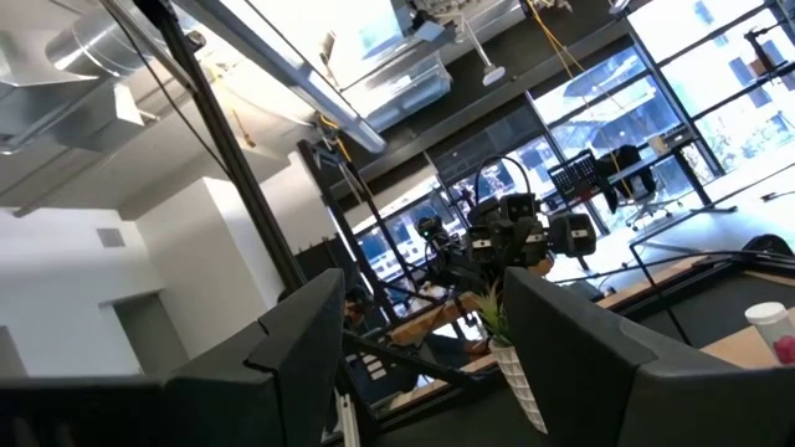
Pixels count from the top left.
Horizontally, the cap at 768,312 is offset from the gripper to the right.
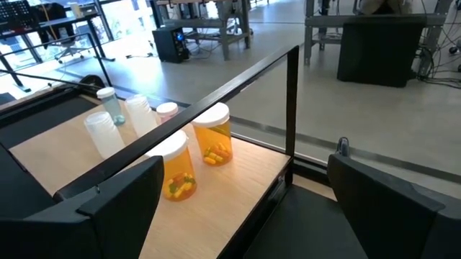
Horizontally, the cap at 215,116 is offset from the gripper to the left.
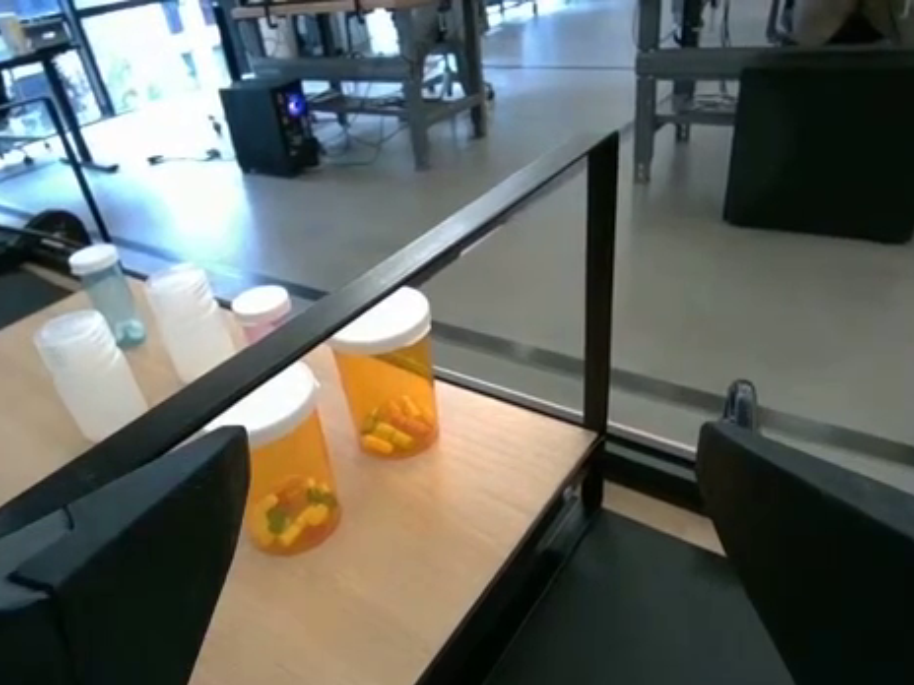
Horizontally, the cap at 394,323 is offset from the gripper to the left.
